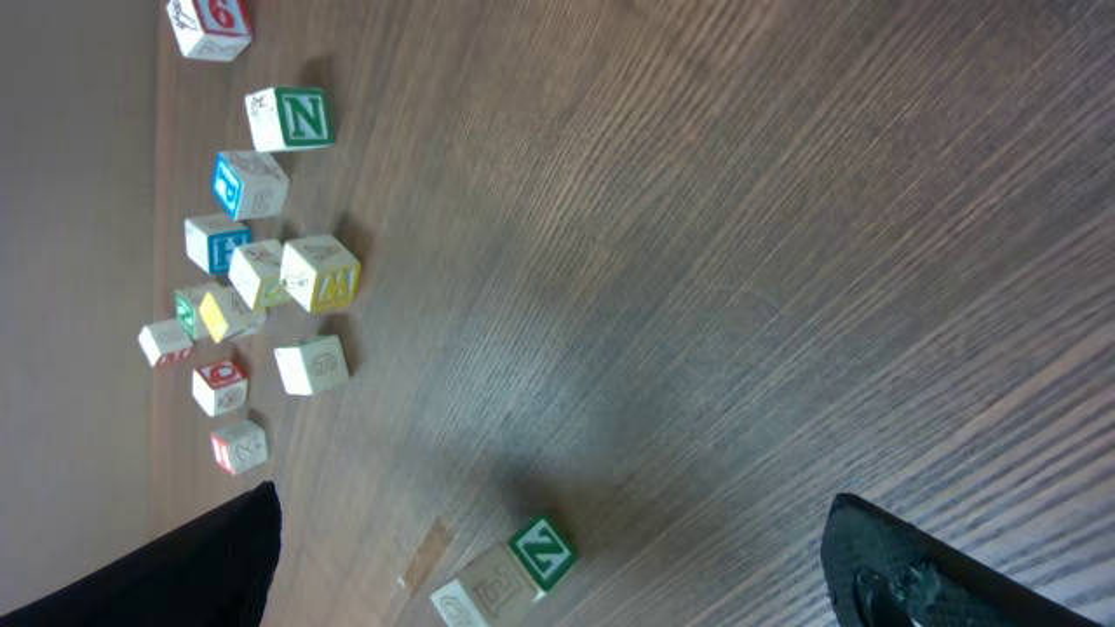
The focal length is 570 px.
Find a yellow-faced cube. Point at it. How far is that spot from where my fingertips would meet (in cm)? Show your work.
Where the fingertips would meet: pixel (550, 520), depth ≈ 9.5 cm
Yellow-faced cube: pixel (319, 272), depth ≈ 30.4 cm
Forward = object depth − fingertip depth = 30.4 − 9.5 = 20.9 cm
Right of the fingertips ≈ -12.5 cm
Down from the fingertips ≈ -5.7 cm
Straight-line distance = √(forward² + right² + down²) = √(20.9² + (-12.5)² + (-5.7)²) = 25.0 cm
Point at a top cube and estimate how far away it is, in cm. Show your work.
Position in the image: (288, 110)
Opposite edges: (249, 122), (329, 115)
Size in the image = √((329 − 249)² + (122 − 115)²) = 80 px
Real size ≈ 4.2 cm
Depth = focal length × real size ÷ size in the image = 570 × 4.2 ÷ 80 = 29.9 cm
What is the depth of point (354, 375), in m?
0.36
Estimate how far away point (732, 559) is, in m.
0.23
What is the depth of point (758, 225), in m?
0.19
